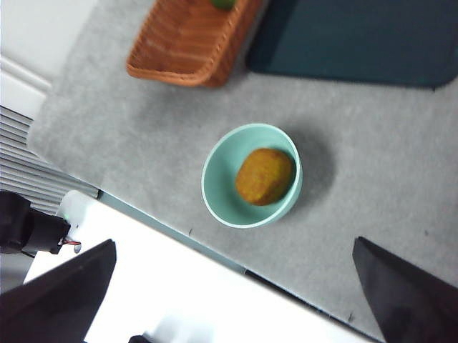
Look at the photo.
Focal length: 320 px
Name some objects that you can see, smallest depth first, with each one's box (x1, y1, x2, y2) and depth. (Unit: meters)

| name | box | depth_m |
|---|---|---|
| orange brown round object | [235, 148, 293, 206] | 0.353 |
| dark green tray | [247, 0, 458, 88] | 0.356 |
| mint green bowl | [201, 124, 303, 229] | 0.393 |
| brown basket | [127, 0, 262, 87] | 0.545 |

